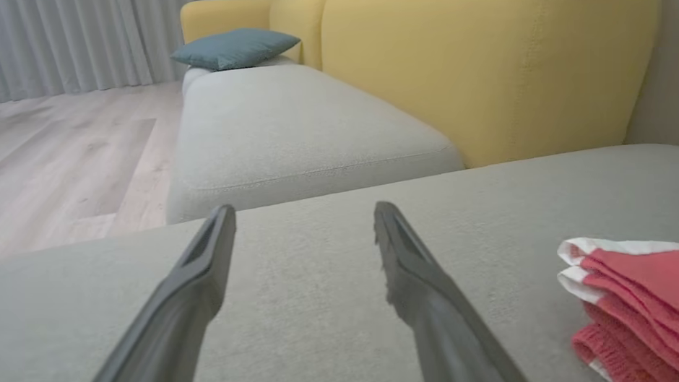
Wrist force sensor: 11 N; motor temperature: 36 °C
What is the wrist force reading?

11 N

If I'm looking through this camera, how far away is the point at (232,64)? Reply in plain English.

Estimated at 148.0 cm.

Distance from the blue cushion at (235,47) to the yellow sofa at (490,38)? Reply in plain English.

Roughly 122.1 cm.

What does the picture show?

It shows a gripper's two dark fingers over a grey sofa seat, with some folded red and white fabric to the right.

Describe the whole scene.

A sofa with grey seats and yellow backrests stretches away from the camera, with a blue cushion at the far end. Folded red and white fabric lies on the near seat beside two dark gripper fingers. On the left are a pale wood-look floor and grey curtains.

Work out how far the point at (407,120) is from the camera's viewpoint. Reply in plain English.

About 79.8 cm.

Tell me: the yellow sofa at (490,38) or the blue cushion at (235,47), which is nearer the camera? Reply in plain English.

The nearer one is the yellow sofa.

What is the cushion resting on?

The grey sofa seat

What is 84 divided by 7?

84 divided by 7 is 12.

